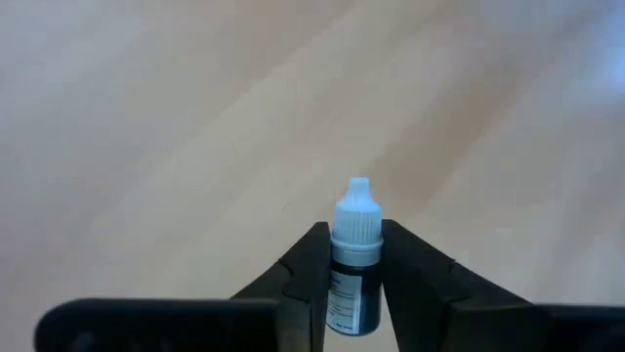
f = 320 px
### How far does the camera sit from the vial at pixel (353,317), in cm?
9.4 centimetres.

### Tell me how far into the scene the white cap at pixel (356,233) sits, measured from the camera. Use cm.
9.3 centimetres.

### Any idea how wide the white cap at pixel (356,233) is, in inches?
0.5 inches.

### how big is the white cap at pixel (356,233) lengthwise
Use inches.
1.1 inches.

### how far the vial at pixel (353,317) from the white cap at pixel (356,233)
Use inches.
1.0 inches.

